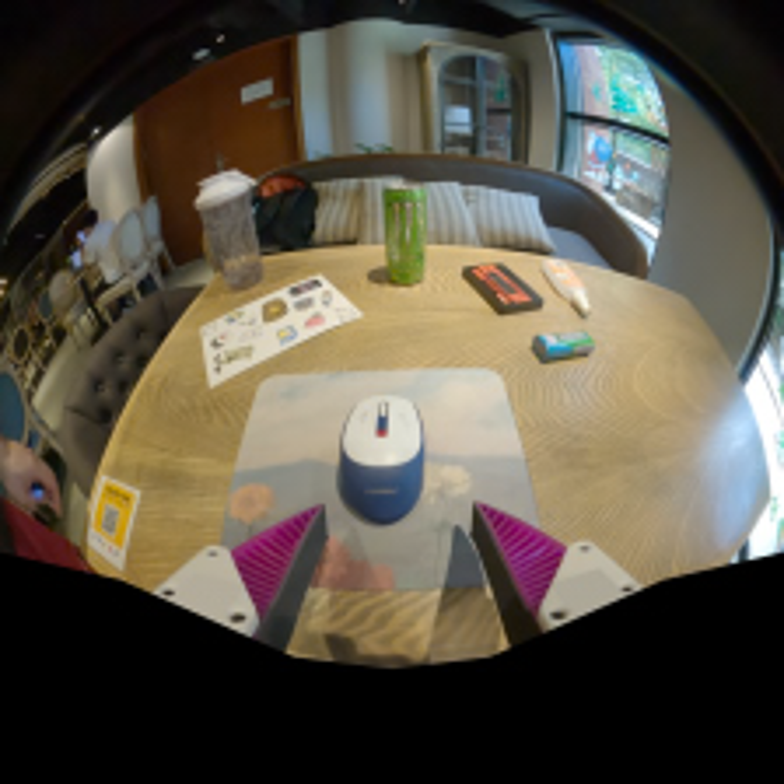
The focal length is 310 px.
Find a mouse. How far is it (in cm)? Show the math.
Position in the image: (383, 442)
Opposite edges: (341, 460), (421, 460)
Span in the image = 421 - 341 = 80 px
Actual span ≈ 5.8 cm
Depth = focal length * actual span / span in the image = 310 * 5.8 / 80 = 22.5 cm
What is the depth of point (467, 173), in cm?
110.8
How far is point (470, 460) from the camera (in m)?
0.25
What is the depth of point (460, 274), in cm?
45.9
